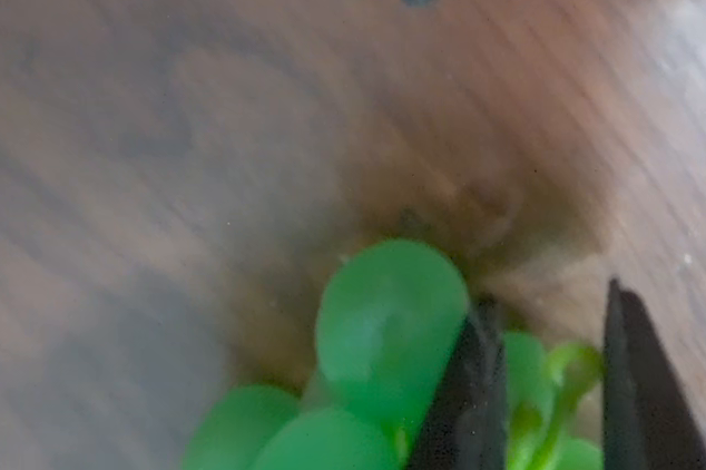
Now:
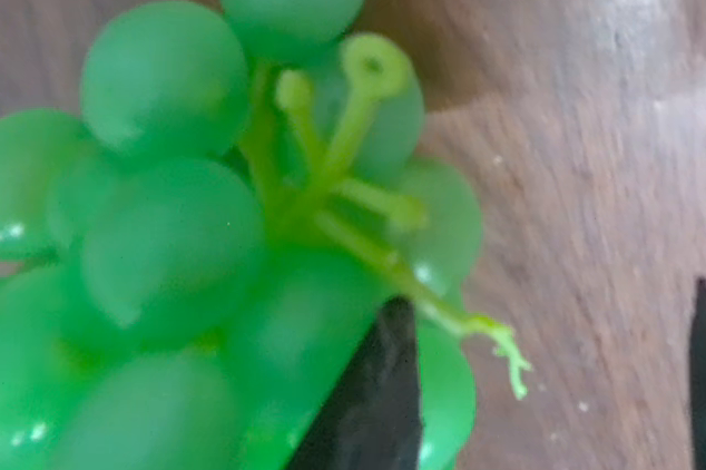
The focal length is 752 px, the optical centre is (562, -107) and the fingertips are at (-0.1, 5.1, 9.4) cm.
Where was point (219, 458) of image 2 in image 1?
out of view
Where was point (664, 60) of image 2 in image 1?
out of view
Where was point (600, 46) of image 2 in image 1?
[662, 280]
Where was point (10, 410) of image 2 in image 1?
out of view
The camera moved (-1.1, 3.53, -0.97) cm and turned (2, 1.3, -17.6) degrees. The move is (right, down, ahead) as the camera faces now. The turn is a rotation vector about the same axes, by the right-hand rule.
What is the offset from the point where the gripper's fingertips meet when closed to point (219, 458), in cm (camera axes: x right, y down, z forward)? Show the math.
Match in image 1: out of view, so can't triangulate
Estimated depth ≈ 7.9 cm
Right of the camera ≈ -3.6 cm
Down from the camera ≈ 5.5 cm
Offset = (right, down, depth) − fingertips = (-3.6, 5.5, 7.9) − (-0.1, 5.1, 9.4) = (-3.5, 0.4, -1.5) cm
Between the fingers? maybe
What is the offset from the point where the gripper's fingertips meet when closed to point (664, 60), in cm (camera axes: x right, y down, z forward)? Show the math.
Match in image 1: out of view, so can't triangulate
Estimated depth ≈ 11.7 cm
Right of the camera ≈ 1.6 cm
Down from the camera ≈ 2.4 cm
Offset = (right, down, depth) − fingertips = (1.6, 2.4, 11.7) − (-0.1, 5.1, 9.4) = (1.7, -2.7, 2.3) cm
Between the fingers? no
